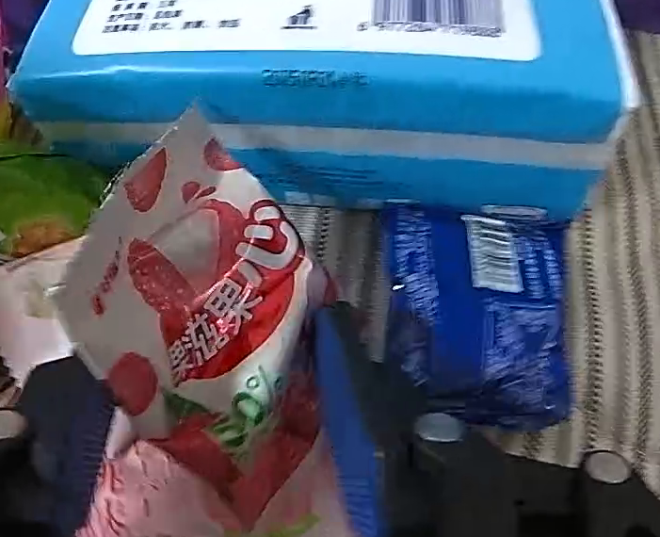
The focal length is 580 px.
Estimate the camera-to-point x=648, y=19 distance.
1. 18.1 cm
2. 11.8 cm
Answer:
1. 18.1 cm
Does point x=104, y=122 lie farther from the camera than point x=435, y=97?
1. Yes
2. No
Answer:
1. Yes
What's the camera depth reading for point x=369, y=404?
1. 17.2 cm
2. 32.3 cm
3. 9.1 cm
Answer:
3. 9.1 cm
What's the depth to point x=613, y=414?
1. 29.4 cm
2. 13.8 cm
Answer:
2. 13.8 cm
